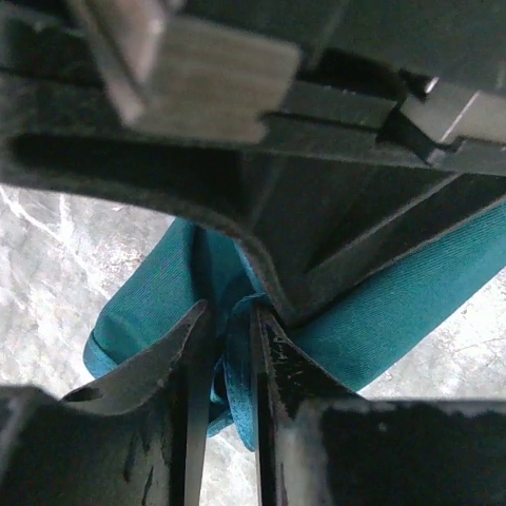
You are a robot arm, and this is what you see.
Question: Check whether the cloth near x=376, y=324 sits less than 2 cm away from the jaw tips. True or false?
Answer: false

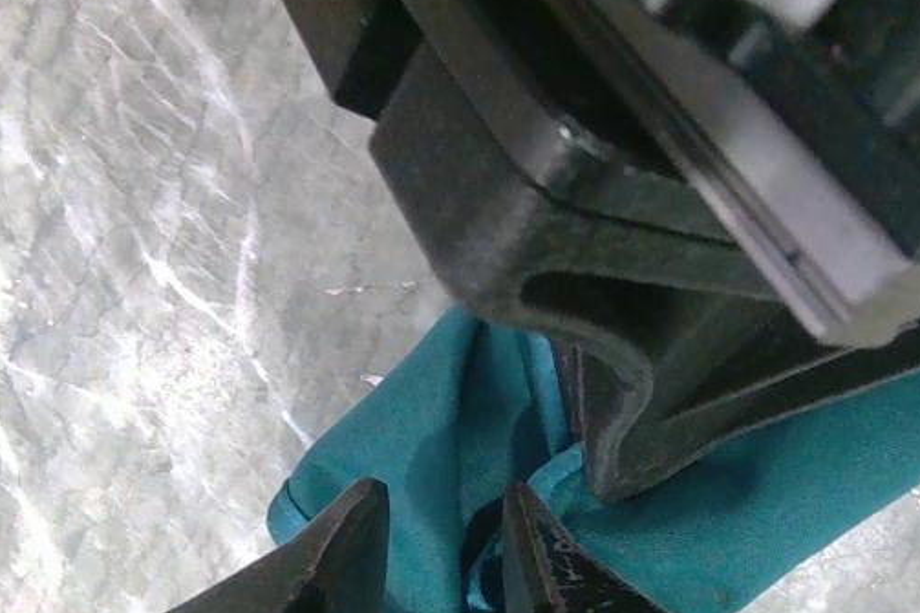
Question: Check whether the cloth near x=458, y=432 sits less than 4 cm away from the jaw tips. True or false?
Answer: true

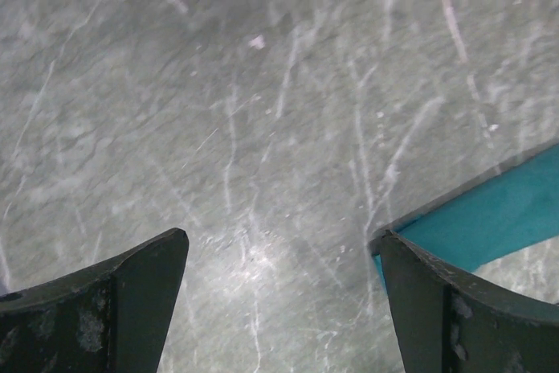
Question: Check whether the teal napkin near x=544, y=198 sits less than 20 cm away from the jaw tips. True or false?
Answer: false

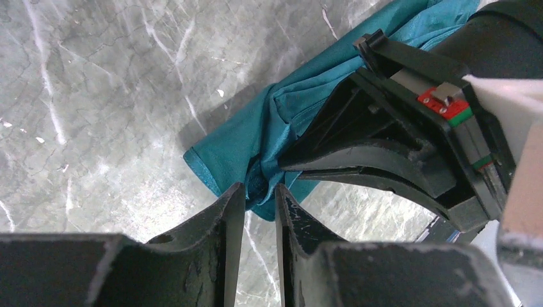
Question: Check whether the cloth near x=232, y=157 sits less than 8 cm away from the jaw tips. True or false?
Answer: true

